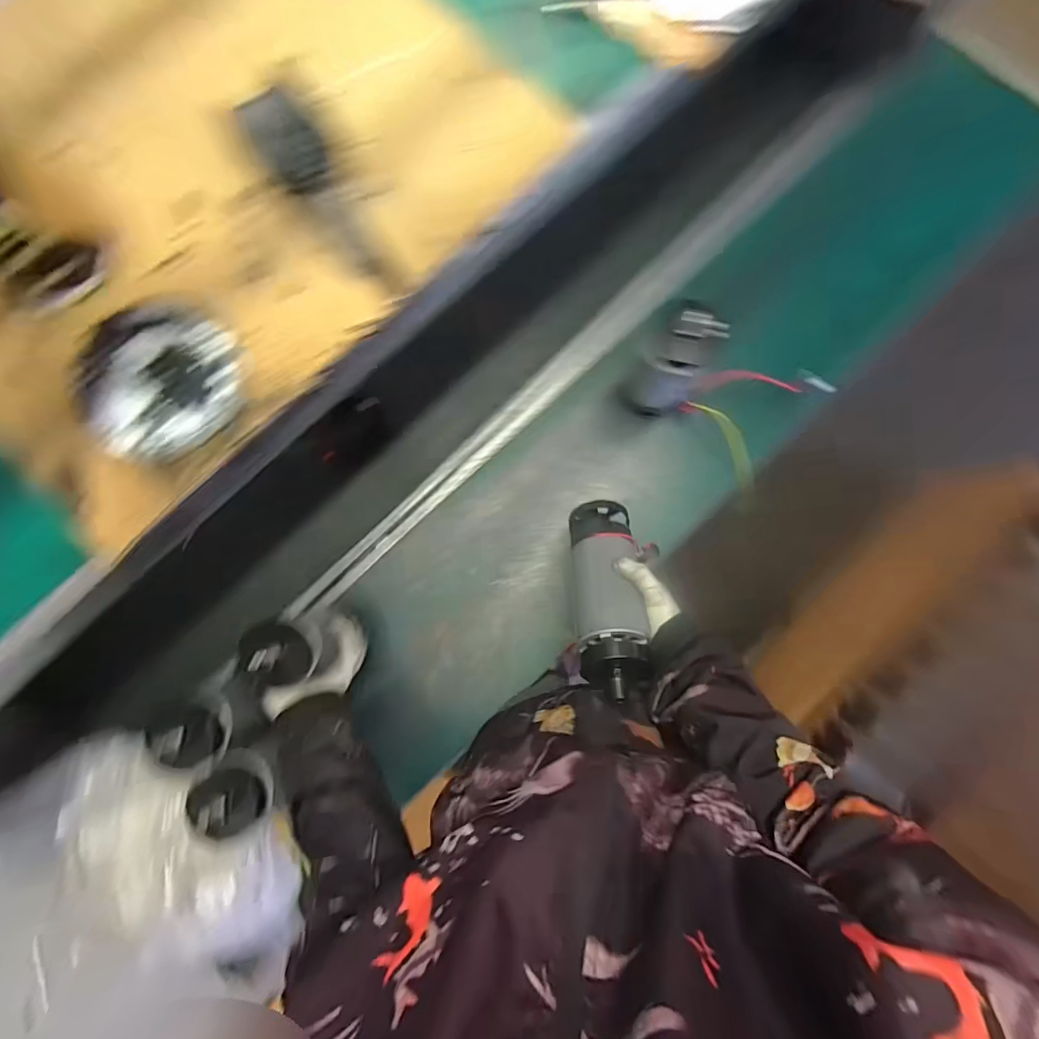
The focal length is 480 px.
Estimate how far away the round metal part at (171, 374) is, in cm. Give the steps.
Edges: (76, 383), (245, 383)
Physical size ≈ 12.8 cm
Size in pixels = 245 - 76 = 169 px
Distance from the camera = focal length · physical size / size in pixels = 480 · 12.8 / 169 = 36.4 cm
